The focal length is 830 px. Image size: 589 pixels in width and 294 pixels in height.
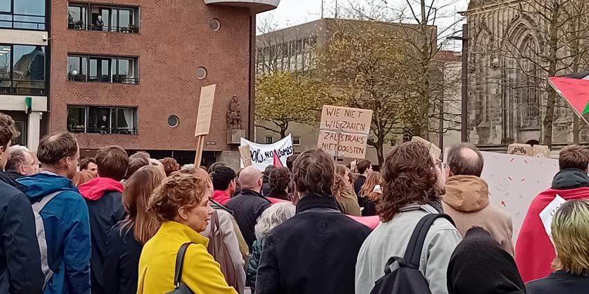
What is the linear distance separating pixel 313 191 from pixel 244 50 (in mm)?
38424

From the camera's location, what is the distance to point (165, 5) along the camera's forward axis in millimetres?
41938

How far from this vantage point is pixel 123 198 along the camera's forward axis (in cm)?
590

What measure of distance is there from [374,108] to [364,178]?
32.9m

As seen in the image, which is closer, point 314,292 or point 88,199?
point 314,292

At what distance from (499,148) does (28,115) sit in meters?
26.2

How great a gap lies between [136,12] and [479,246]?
132 ft

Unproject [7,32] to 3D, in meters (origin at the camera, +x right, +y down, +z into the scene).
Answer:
(-13.88, -5.54, 40.19)

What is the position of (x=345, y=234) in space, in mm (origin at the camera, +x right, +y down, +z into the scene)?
(324, 556, 5277)

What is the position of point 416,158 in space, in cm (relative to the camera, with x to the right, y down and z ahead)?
(67, 6, 459)

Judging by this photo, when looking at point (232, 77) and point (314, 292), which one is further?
point (232, 77)

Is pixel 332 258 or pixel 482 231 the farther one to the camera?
pixel 332 258

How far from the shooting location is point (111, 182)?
7164 mm

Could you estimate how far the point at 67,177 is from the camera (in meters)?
6.33

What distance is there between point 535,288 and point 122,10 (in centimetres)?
3969

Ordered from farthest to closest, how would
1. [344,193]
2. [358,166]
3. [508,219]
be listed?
[358,166]
[344,193]
[508,219]

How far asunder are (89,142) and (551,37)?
22368 mm

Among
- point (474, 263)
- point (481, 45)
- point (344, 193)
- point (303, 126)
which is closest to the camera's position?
point (474, 263)

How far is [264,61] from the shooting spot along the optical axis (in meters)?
63.4

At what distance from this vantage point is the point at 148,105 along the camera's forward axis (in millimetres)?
41500

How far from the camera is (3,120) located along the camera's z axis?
5.56m

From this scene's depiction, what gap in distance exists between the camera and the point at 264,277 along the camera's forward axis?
5316 mm

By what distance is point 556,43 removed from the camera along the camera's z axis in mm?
30031
